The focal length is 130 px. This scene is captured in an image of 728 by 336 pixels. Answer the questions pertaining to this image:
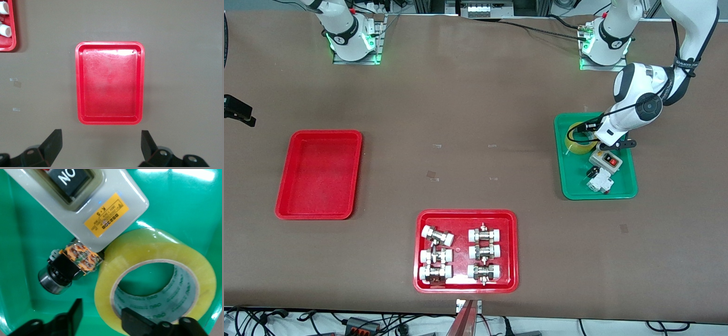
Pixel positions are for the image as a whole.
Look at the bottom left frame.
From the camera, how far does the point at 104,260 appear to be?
0.411 ft

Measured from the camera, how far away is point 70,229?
0.094 meters

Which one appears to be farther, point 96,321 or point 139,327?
point 96,321

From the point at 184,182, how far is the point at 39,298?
21.8cm

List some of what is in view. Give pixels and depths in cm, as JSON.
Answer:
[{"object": "tape", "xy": [152, 283], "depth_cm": 17.3}]

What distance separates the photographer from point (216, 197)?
0.133 meters

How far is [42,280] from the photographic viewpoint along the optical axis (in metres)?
0.130

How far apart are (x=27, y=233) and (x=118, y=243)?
0.100 metres

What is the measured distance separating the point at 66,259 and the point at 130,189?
83mm

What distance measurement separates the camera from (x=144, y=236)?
11.8cm

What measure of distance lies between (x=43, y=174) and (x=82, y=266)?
0.255 feet

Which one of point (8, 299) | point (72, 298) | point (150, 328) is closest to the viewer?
point (150, 328)

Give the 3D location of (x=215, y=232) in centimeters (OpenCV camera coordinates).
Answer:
(11.3, -2.4, 14.6)

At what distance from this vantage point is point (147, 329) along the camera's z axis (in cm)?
10.6

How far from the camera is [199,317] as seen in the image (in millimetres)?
138

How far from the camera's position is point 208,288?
0.404ft

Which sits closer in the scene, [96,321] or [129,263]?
[129,263]

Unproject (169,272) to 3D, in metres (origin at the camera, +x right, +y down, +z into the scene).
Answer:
(0.072, 0.023, 0.166)
